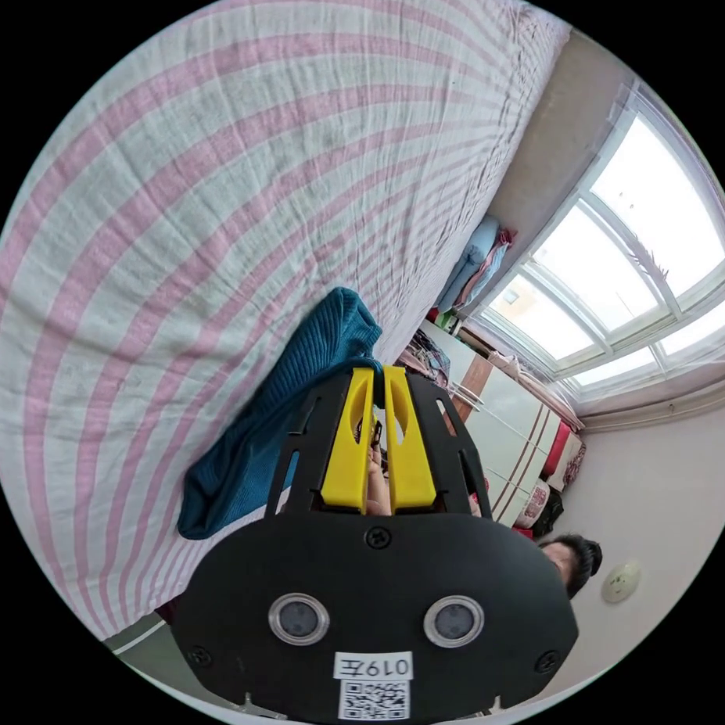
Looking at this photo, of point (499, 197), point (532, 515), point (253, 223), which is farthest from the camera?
point (532, 515)

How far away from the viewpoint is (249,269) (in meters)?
0.117

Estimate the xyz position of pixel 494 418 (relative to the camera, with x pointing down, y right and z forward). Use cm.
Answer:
(61.7, 145.3, 210.3)

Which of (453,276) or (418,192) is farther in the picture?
(453,276)

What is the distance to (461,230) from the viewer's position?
2.134 ft

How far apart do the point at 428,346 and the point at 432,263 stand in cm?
156.1

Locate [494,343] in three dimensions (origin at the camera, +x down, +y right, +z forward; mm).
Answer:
(-249, 1692, 2504)

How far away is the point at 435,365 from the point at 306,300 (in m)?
2.005

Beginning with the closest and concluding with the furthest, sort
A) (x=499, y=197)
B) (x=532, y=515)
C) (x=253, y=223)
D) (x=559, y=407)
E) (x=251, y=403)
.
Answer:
1. (x=253, y=223)
2. (x=251, y=403)
3. (x=499, y=197)
4. (x=532, y=515)
5. (x=559, y=407)

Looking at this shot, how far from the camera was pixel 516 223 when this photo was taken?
1.158 metres

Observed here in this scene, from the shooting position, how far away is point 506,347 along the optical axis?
2.490 m

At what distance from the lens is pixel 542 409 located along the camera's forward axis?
7.090 ft

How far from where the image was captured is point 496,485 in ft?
6.157

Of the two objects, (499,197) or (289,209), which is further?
(499,197)

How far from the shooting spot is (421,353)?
6.664 feet

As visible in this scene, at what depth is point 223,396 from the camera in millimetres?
163

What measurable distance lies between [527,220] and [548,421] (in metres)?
2.361

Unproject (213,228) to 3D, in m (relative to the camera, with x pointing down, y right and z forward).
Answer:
(-0.062, -0.070, 0.078)

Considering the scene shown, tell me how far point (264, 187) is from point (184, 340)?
0.302 feet

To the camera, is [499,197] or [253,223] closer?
[253,223]

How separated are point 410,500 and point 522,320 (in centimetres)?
302.0

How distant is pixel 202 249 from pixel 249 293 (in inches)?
1.97

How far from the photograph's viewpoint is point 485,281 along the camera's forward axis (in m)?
1.267
